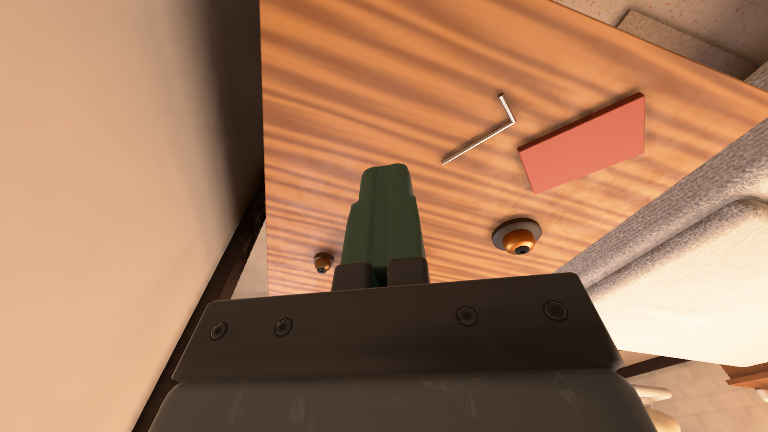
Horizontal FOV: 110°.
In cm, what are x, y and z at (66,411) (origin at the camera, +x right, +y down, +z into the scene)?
(-39.2, 24.1, 33.8)

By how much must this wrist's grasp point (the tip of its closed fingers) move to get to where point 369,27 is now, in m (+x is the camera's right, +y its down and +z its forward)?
(-0.020, -0.197, 0.169)

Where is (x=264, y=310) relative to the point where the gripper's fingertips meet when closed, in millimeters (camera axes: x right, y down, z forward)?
(-35, 34, -60)

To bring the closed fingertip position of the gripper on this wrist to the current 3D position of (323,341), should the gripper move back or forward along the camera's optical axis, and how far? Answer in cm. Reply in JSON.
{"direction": "back", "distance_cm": 6.9}

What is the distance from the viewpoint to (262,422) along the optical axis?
5.3cm

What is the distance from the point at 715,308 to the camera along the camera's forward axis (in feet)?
4.455

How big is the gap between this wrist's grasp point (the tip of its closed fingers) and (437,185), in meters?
0.342

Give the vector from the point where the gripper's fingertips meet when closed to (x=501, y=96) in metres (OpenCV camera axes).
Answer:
(0.143, -0.141, 0.212)

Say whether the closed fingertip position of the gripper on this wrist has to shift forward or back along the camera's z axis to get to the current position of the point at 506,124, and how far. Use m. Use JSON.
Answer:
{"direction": "forward", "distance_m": 0.241}

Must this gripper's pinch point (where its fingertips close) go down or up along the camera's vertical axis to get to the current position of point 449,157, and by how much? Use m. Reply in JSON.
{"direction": "up", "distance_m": 0.079}

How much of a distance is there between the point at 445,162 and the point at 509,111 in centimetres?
10.7

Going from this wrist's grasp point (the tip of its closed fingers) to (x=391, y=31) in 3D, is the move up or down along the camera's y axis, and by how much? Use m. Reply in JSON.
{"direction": "up", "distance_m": 0.194}

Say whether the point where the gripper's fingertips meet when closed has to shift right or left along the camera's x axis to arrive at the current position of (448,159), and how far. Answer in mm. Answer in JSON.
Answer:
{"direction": "right", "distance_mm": 93}

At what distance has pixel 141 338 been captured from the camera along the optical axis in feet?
1.517

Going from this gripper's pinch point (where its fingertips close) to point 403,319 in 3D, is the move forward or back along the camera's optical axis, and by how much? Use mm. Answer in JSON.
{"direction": "back", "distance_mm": 69}

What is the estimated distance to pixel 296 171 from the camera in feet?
1.456

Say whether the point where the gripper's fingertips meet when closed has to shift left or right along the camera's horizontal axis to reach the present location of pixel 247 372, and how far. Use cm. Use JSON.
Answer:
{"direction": "left", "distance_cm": 3.4}

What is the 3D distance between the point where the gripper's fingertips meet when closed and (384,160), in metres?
0.304
